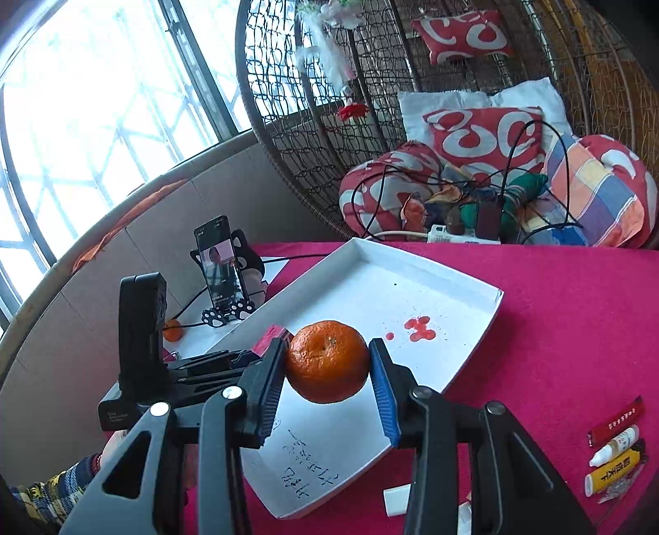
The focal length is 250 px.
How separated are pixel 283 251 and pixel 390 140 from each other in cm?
51.2

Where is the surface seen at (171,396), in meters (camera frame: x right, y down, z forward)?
(-0.100, 0.076, 0.129)

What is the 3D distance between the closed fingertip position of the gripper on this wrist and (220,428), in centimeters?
7.7

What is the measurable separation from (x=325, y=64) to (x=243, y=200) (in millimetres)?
407

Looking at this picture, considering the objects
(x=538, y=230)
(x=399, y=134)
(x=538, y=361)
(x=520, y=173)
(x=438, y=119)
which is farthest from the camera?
(x=399, y=134)

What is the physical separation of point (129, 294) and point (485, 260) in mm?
397

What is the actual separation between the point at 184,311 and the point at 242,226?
0.264 metres

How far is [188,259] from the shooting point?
0.523 m

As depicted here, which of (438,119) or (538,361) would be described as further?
(438,119)

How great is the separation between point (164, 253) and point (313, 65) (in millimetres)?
615

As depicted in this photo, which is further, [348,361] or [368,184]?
[368,184]

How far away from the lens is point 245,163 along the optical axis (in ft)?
2.039

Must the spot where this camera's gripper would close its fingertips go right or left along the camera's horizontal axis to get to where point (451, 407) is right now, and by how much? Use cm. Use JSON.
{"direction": "right", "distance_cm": 3.9}

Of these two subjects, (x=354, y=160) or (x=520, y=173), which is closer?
(x=520, y=173)

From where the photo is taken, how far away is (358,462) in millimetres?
185

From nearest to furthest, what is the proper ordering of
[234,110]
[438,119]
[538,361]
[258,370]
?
[258,370] < [538,361] < [438,119] < [234,110]

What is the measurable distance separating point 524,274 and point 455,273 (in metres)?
0.111

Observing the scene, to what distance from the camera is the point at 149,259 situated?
1.455 feet

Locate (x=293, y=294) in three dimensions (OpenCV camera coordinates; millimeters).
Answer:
(-49, 23, 372)

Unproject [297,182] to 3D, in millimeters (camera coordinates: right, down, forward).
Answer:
(-61, -198, 494)

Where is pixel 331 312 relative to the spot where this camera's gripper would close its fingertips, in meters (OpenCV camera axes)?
(0.006, 0.010, 0.222)

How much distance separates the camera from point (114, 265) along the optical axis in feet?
1.242

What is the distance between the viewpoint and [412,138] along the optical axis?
67.5 centimetres

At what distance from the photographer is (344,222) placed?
0.498 m

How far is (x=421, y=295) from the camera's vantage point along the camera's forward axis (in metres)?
0.310

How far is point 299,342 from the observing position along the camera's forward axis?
0.112m

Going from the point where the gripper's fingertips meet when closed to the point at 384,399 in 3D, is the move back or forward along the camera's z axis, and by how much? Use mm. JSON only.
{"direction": "back", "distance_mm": 46}
